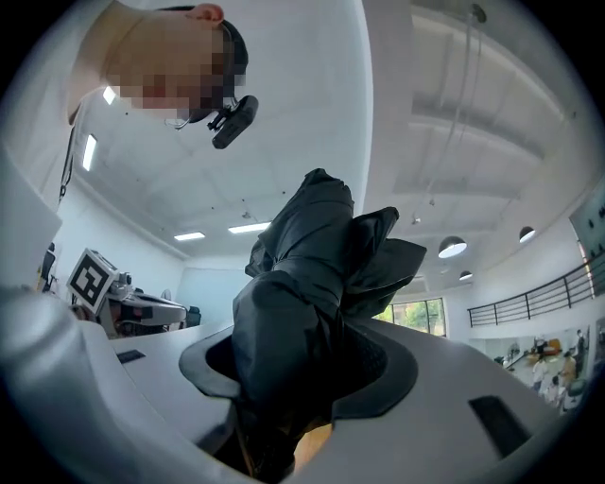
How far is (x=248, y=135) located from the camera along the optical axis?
190.8cm

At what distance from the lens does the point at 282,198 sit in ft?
10.14

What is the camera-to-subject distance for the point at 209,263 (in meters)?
3.95

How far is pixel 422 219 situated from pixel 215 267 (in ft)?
19.18

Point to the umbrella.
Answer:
(303, 311)

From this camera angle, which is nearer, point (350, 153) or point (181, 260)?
point (350, 153)

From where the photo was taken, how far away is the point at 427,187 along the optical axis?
2239 mm

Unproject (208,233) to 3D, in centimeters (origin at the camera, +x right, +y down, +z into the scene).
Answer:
(-325.3, -34.5, 456.2)

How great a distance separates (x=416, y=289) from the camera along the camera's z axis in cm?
449.1

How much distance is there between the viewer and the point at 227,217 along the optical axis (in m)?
3.83

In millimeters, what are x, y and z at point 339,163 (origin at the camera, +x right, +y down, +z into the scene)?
(681, -1378, 2243)

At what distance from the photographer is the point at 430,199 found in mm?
2460

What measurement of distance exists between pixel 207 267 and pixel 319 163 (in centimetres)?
413.7

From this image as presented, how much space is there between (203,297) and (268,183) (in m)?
3.52

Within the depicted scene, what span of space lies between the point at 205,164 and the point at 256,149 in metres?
1.15

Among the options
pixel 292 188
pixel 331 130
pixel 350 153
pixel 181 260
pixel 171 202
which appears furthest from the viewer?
pixel 181 260

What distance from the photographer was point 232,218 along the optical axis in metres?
3.85

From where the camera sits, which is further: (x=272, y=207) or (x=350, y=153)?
(x=272, y=207)
